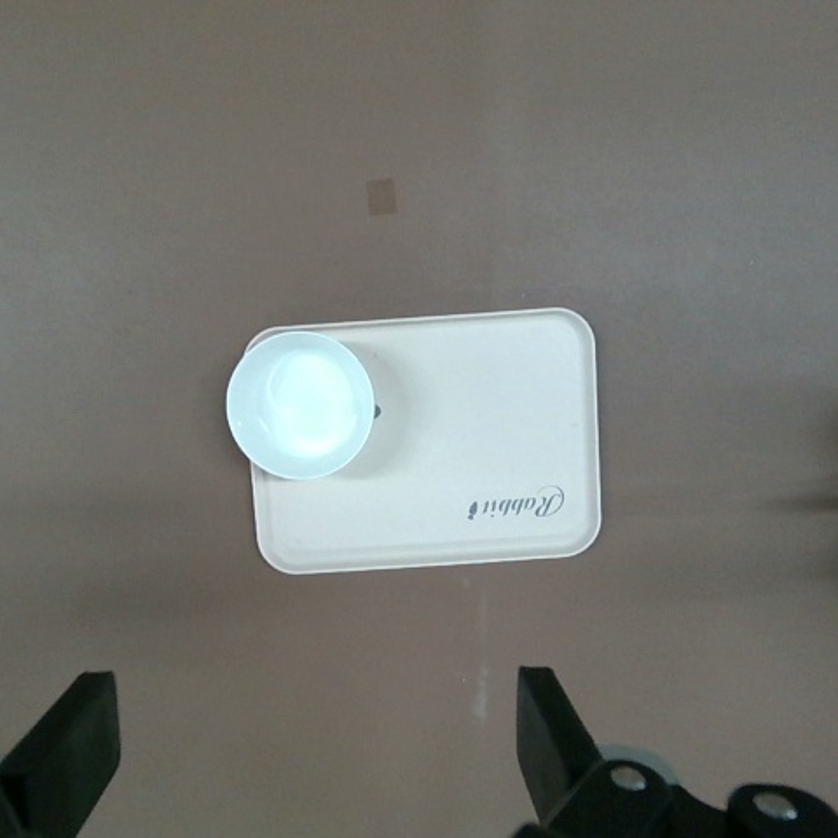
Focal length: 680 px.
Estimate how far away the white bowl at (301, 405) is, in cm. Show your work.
True size ~ 12.1 cm
Edge pixels: (301, 332), (301, 479)
Size in the image = 479 - 332 = 147 px
Distance = focal length * true size / size in the image = 680 * 12.1 / 147 = 56.0 cm
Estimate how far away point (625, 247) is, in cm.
58.2
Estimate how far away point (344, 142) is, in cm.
57.6
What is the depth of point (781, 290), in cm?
58.4
